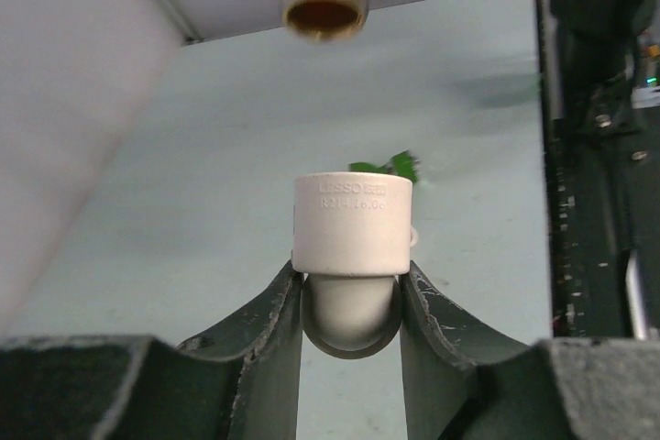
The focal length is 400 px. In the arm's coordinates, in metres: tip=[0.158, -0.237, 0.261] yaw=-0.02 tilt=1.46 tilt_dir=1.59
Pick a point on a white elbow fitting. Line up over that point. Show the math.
White elbow fitting: pixel (354, 233)
Where the gripper would land: (354, 267)
Gap right in the picture ≈ 0.013 m
Gap up in the picture ≈ -0.010 m (measured parallel to the ground, though from here the point appears above the landing spot)
Picture right, in the arm's axes = (cos(yaw), sin(yaw)) = (cos(-0.02), sin(-0.02)) = (1.000, -0.020)
Picture up, in the arm's axes = (-sin(yaw), cos(yaw)) = (0.020, 1.000)
Move = gap right * picture right + gap up * picture up = 0.013 * (1.000, -0.020) + (-0.010) * (0.020, 1.000) = (0.013, -0.010) m
Goal = tip + move = (0.158, -0.237) + (0.013, -0.010) = (0.171, -0.247) m
Distance to move = sqrt(0.013^2 + (-0.010)^2) = 0.016 m
Lined up before moving (within 0.02 m)? 0.016 < 0.02, so yes
